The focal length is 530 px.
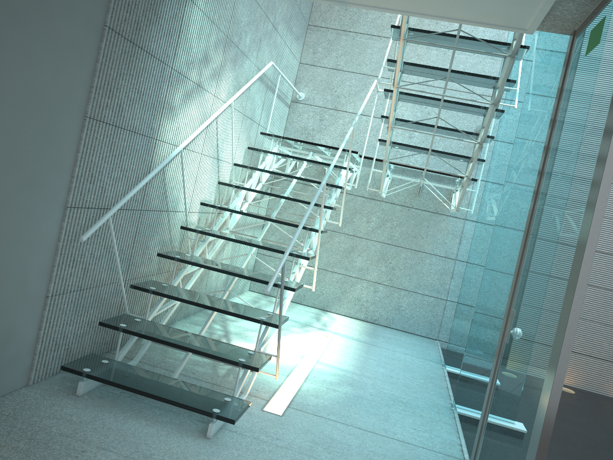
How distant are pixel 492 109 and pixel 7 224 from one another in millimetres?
2731

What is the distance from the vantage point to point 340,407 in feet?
9.54

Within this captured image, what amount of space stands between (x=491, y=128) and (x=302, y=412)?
2747 mm

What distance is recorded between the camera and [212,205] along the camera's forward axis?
348 centimetres

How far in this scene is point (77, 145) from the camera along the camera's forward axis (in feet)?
7.60

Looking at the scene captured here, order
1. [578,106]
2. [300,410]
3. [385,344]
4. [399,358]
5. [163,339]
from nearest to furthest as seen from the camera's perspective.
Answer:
[578,106]
[163,339]
[300,410]
[399,358]
[385,344]

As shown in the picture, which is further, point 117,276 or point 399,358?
point 399,358

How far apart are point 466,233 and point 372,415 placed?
2349 millimetres

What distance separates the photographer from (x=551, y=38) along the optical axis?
9.33 feet

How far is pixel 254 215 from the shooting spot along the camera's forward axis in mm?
3424

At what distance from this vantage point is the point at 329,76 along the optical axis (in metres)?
5.43

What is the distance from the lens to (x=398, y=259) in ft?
17.3

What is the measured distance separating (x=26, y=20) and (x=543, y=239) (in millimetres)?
2069

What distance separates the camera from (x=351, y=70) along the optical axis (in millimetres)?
5388

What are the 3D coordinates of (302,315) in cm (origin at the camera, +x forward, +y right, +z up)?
(494, -4, -97)

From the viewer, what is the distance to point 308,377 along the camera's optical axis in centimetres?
329

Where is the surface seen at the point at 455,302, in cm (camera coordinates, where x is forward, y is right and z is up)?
(440, 123, -75)

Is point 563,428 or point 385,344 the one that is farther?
point 385,344

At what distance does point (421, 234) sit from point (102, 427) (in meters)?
3.72

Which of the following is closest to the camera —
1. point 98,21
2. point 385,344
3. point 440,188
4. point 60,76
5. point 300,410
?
point 60,76

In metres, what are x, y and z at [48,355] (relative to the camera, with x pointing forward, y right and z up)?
(2.43, -1.18, -0.66)

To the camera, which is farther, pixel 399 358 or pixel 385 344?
pixel 385 344

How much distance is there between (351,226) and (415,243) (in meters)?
0.66
